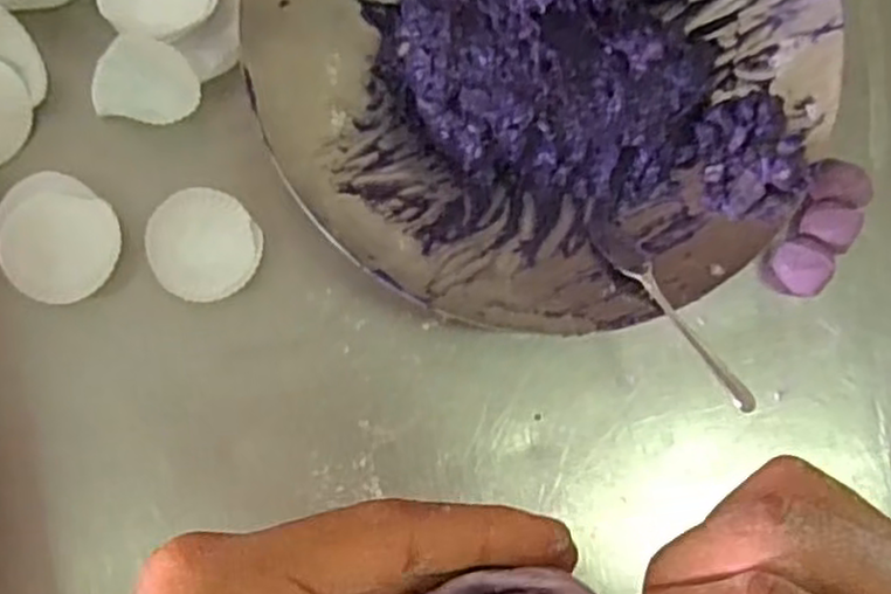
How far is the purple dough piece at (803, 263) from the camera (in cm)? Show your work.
Edges: (760, 268), (836, 268)
Actual size ≈ 4.4 cm
Size in the image = 836 − 760 = 76 px
Focal length ≈ 850 px
Depth = focal length × actual size ÷ size in the image = 850 × 4.4 ÷ 76 = 49.2 cm
